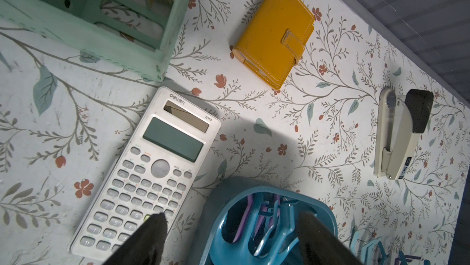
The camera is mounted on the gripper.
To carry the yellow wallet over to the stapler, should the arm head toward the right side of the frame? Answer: yes
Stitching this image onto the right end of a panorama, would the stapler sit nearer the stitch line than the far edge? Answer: no
